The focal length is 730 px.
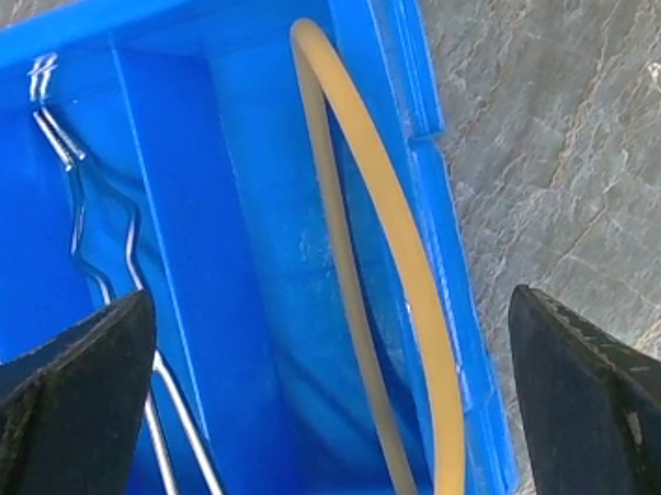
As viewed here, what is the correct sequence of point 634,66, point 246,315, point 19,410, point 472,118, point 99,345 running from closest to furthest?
point 19,410 < point 99,345 < point 634,66 < point 472,118 < point 246,315

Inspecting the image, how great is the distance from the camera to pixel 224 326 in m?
0.262

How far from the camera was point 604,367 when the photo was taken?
99mm

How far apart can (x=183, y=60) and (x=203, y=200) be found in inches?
2.06

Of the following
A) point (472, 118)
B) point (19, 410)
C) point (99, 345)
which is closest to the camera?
point (19, 410)

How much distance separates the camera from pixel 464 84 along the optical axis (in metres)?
0.255

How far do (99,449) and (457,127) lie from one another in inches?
7.10

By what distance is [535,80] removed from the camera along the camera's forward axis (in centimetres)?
24.6

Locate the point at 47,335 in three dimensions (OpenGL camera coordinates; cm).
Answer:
(-11.2, -3.5, -29.1)

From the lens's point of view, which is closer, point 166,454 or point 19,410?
point 19,410

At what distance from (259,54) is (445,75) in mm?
71

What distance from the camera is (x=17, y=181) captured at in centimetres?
29.2

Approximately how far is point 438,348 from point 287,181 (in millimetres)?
126

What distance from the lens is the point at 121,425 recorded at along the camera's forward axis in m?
0.127

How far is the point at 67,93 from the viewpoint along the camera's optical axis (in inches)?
11.36

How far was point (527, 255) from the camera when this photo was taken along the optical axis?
0.257 meters

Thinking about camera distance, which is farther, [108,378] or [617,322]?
[617,322]

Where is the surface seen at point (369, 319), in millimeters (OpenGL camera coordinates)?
(15, -27, -277)

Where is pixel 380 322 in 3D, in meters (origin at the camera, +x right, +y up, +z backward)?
(0.019, -0.028, -0.276)

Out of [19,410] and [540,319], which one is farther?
[540,319]

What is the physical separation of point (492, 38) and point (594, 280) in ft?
0.297

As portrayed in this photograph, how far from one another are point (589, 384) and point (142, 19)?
158 mm

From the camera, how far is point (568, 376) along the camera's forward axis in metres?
0.110
